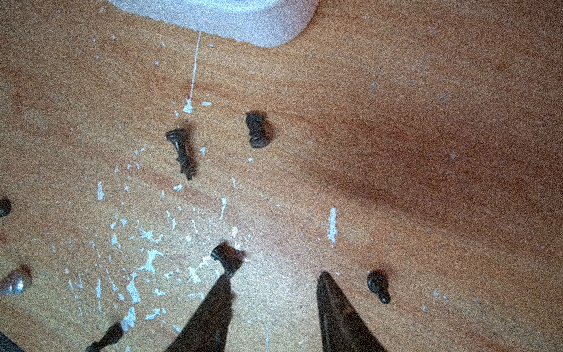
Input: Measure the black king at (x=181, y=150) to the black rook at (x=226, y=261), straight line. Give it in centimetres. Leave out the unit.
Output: 10.7
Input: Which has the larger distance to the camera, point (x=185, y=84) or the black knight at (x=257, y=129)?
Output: point (x=185, y=84)
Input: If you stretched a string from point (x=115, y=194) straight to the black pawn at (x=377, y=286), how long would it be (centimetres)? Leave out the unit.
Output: 27.4
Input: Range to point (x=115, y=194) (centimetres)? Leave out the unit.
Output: 22.1
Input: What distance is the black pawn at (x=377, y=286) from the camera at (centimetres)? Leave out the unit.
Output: 15.4
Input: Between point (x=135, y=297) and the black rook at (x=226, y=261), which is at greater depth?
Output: point (x=135, y=297)
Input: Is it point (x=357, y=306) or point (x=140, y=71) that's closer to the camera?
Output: point (x=357, y=306)
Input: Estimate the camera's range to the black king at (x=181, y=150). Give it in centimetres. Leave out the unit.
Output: 19.0
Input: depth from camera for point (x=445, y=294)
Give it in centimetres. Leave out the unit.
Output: 15.5
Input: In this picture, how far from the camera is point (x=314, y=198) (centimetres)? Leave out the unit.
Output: 17.5
